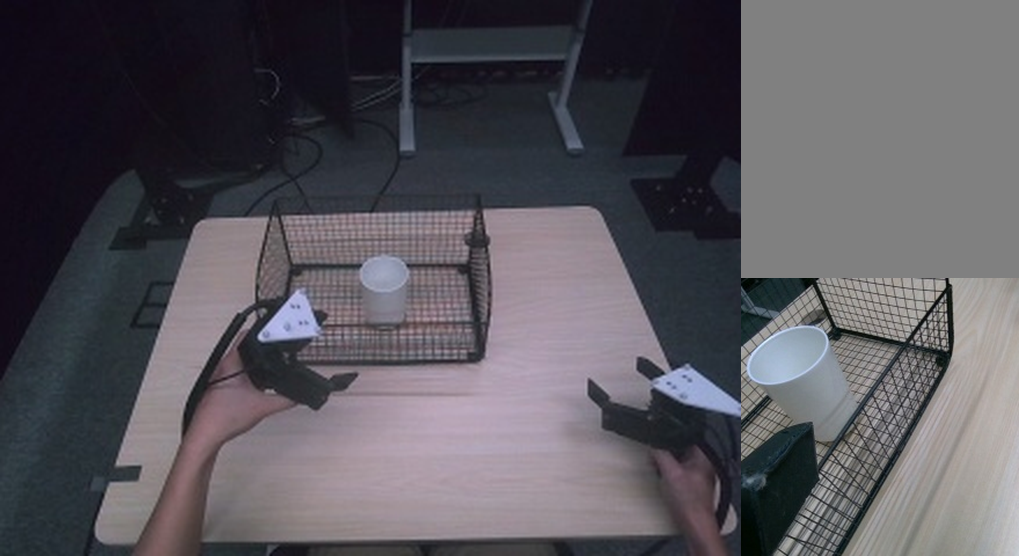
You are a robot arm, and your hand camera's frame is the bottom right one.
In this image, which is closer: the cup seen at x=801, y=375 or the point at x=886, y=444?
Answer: cup seen at x=801, y=375
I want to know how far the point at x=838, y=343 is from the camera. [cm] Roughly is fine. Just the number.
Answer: 40
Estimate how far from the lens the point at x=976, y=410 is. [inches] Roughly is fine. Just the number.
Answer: 11
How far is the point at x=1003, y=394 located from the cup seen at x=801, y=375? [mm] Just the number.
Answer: 216
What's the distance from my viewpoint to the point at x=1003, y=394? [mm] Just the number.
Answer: 277
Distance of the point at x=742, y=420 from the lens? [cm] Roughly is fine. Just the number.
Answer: 34
